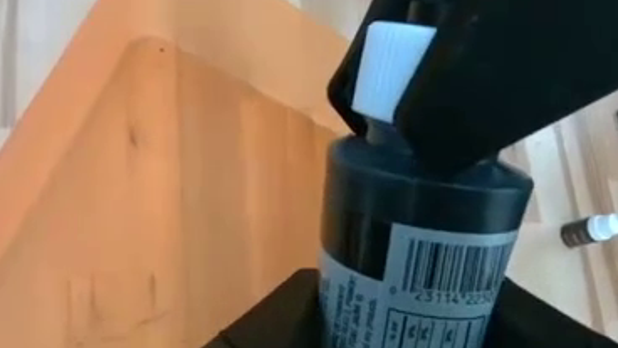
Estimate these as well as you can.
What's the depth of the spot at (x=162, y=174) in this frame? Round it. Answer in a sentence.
It's about 11 in away.
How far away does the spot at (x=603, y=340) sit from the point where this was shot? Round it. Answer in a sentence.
It's about 3 in away.
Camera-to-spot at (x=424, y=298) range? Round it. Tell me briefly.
Looks like 3 in.
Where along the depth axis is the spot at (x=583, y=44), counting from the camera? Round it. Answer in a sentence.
It's 3 in away.
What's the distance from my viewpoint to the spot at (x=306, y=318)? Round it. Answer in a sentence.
The depth is 3 in.
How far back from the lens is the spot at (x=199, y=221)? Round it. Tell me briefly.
Close to 11 in.
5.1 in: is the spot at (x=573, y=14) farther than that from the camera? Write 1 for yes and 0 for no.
0
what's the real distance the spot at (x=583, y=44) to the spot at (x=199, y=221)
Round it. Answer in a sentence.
My estimate is 9 in.
